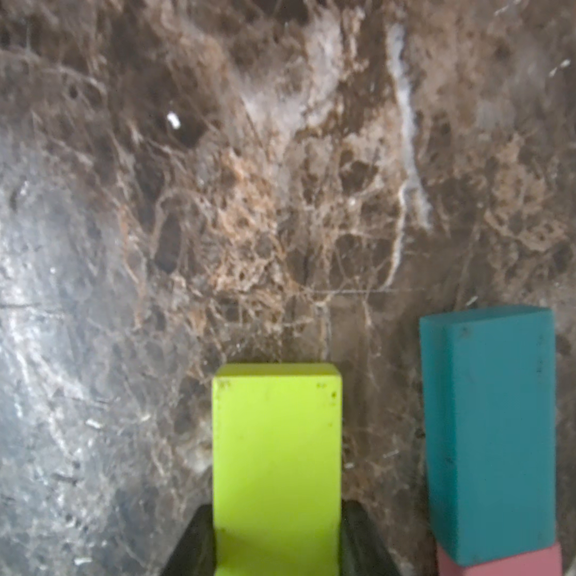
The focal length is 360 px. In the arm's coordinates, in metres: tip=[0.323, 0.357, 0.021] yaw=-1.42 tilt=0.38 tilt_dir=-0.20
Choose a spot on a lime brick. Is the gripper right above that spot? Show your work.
Lime brick: pixel (276, 438)
Going straight down, the gripper lands at: (281, 522)
Gap right in the picture ≈ -0.003 m
Gap up in the picture ≈ 0.026 m
Picture right, in the arm's axes = (cos(yaw), sin(yaw)) = (cos(-1.42), sin(-1.42)) = (0.150, -0.989)
Picture up, in the arm's axes = (-sin(yaw), cos(yaw)) = (0.989, 0.150)
Move = gap right × picture right + gap up × picture up = -0.003 × (0.150, -0.989) + 0.026 × (0.989, 0.150) = (0.025, 0.007) m
New position = tip + move = (0.323, 0.357) + (0.025, 0.007) = (0.348, 0.364) m
Distance to move = √(0.025² + 0.007²) = 0.026 m
Lined up (within 0.02 m)? 0.026 ≥ 0.02, so no
